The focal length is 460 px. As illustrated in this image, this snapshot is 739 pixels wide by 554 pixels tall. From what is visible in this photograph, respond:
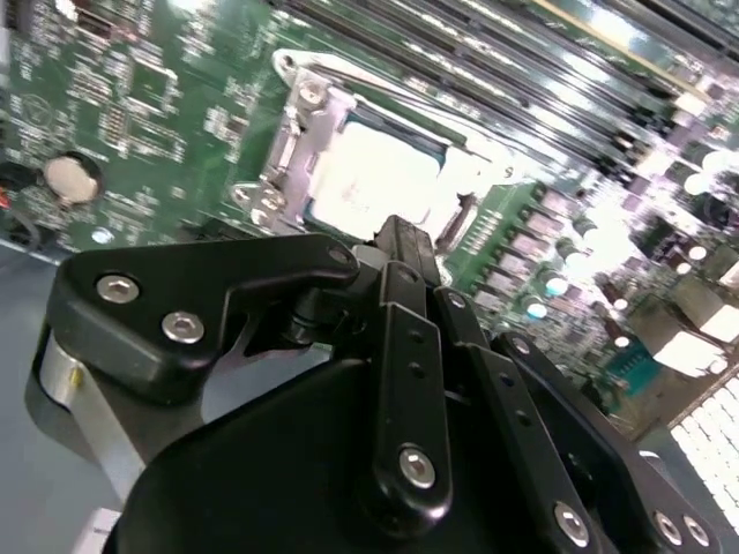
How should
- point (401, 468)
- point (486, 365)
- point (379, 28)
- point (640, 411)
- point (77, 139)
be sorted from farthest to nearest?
point (640, 411)
point (77, 139)
point (379, 28)
point (486, 365)
point (401, 468)

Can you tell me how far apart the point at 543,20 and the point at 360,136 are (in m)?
0.073

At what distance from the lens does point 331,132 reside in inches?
6.76

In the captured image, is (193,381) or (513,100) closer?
(193,381)

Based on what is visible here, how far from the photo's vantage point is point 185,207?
0.197 m

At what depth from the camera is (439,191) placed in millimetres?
182

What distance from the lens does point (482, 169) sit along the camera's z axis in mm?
181

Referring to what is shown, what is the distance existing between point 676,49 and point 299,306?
6.21 inches

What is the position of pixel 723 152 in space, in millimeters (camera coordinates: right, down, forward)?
(138, -47, 176)

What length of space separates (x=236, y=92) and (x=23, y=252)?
0.124 meters

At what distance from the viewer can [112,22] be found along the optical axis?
0.152 metres

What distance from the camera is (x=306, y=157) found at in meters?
0.177

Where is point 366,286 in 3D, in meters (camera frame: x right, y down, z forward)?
(0.000, 0.003, 0.120)

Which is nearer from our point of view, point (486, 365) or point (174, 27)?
point (486, 365)

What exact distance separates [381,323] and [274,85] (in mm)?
116

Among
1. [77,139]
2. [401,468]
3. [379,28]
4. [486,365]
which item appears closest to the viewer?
[401,468]

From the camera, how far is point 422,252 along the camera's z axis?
5.85 inches

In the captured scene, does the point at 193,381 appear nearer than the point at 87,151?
Yes

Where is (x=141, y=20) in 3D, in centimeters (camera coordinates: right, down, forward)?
(-8.1, -9.0, 16.1)

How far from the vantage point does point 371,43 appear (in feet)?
0.525

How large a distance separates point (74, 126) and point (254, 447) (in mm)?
176

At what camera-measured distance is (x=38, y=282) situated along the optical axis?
0.195 meters

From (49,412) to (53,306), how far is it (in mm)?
23
